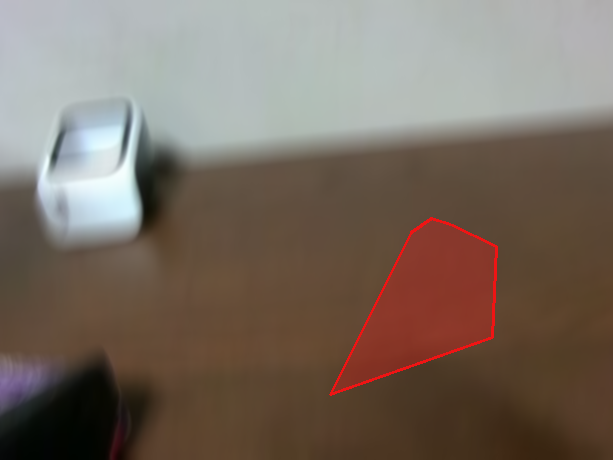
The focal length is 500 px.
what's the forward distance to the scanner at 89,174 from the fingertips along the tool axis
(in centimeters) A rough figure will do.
34 cm
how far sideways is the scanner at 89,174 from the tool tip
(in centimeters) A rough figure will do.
24 cm to the left
